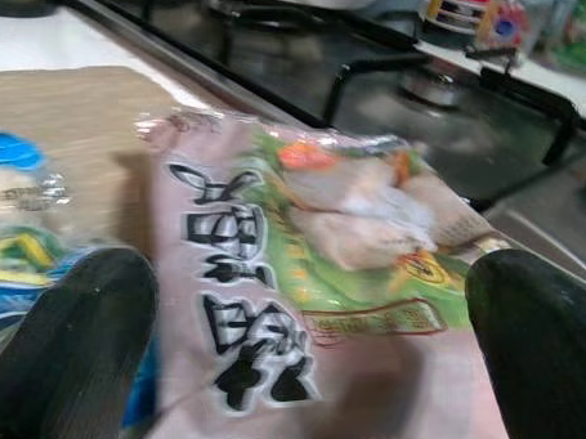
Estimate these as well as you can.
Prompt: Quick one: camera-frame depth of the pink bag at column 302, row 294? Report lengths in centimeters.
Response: 14.0

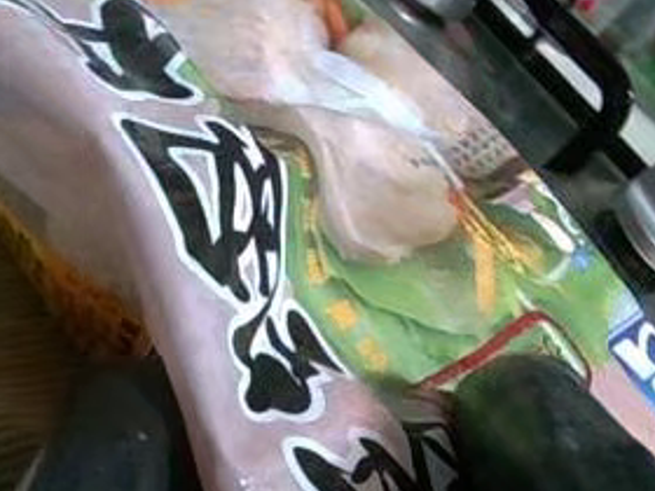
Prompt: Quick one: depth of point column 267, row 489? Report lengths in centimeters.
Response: 7.6

